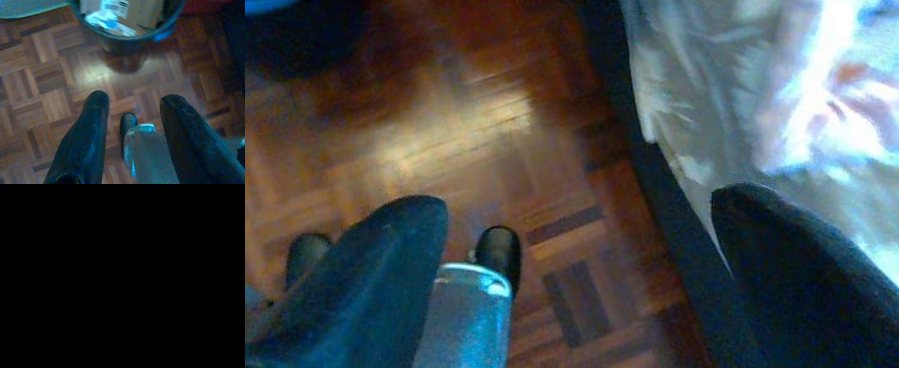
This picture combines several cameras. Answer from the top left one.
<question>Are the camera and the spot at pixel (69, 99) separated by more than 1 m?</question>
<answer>no</answer>
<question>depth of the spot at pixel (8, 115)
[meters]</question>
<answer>about 0.638 m</answer>
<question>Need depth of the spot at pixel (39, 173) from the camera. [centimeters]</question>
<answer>about 64.2 cm</answer>
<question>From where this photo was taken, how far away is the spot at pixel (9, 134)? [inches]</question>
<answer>about 25.1 in</answer>
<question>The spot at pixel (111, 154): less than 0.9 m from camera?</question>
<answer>yes</answer>
